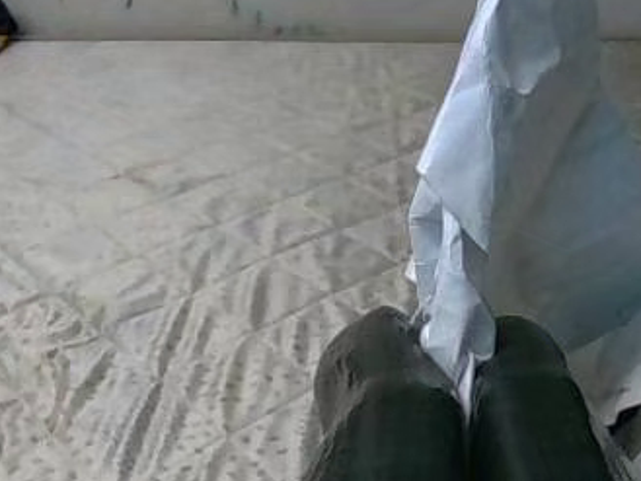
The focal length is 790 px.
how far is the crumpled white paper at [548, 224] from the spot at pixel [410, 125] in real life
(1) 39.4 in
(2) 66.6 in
1
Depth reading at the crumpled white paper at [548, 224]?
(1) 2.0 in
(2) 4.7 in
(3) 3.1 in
2
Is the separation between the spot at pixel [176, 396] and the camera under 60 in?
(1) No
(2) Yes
2
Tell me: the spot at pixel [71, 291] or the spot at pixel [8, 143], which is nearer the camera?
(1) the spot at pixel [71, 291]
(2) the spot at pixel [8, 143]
1
